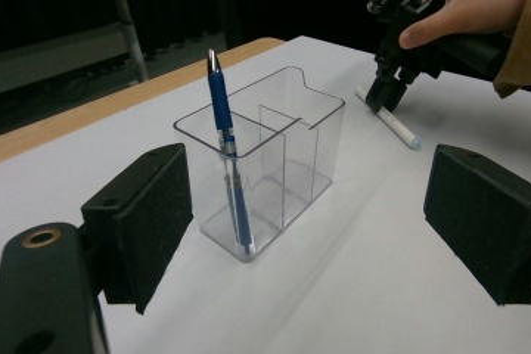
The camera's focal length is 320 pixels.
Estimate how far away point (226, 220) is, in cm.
22.6
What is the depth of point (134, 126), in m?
0.391
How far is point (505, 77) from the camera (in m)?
0.307
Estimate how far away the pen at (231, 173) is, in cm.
22.7
